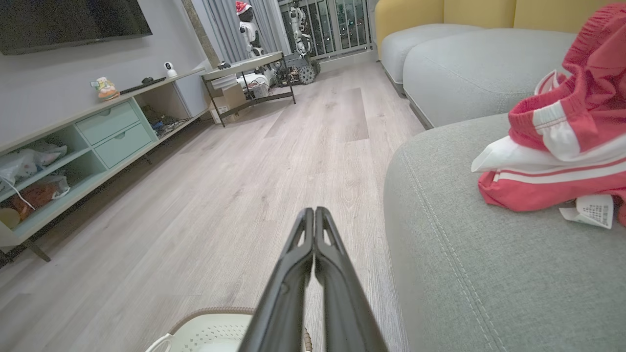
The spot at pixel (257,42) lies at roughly 3.2 metres from the camera.
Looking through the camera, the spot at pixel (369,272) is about 0.7 metres away.
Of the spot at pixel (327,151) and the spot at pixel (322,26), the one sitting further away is the spot at pixel (322,26).
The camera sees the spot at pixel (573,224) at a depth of 0.2 metres.
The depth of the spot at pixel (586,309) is 0.2 metres.
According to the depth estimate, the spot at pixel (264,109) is 2.5 metres from the camera.
